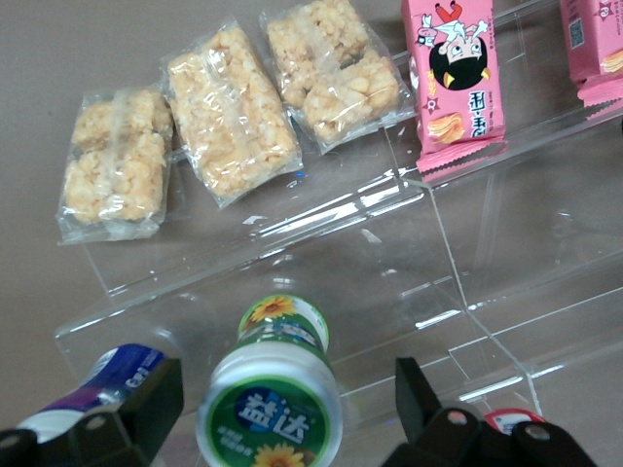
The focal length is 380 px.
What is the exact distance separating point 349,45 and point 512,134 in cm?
14.5

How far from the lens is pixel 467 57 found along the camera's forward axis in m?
0.216

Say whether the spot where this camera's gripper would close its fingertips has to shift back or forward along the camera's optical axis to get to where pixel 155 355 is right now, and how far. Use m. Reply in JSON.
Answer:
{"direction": "forward", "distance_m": 0.057}

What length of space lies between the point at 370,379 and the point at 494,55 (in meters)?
0.255

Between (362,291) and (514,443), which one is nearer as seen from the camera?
(514,443)

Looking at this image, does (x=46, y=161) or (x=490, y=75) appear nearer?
(x=490, y=75)

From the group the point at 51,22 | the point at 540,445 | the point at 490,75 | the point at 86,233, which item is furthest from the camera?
the point at 51,22

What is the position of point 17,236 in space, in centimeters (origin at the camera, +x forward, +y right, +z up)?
(29.9, -24.1, -0.2)

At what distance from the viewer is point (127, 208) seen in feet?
0.771

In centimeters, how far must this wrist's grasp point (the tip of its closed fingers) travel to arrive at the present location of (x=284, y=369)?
2.1

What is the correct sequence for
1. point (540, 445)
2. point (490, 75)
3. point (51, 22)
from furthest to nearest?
1. point (51, 22)
2. point (490, 75)
3. point (540, 445)

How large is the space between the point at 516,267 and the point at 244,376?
0.254m

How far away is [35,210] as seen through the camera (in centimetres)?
29.6

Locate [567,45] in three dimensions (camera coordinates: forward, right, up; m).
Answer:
(0.245, 0.165, 0.125)

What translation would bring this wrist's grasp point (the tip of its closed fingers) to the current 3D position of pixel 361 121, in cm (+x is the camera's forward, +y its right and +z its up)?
(7.7, 3.8, 12.3)

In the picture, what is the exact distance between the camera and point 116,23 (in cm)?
27.6

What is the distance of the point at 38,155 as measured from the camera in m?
0.290

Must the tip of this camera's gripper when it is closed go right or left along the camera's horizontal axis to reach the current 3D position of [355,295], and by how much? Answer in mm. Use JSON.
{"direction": "right", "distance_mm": 42}

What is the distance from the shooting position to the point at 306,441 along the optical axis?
5.44 inches

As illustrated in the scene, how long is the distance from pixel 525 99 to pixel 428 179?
114 mm

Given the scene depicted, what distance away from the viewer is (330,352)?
31.3 cm

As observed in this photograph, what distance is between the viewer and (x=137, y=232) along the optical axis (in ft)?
0.789

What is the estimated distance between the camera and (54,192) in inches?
11.57

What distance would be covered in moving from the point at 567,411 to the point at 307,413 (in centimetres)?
30.2

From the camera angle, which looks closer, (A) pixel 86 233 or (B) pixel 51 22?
(A) pixel 86 233

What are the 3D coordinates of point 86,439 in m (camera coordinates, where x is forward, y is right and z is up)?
(0.091, -0.056, -0.050)

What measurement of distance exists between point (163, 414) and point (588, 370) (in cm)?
34.8
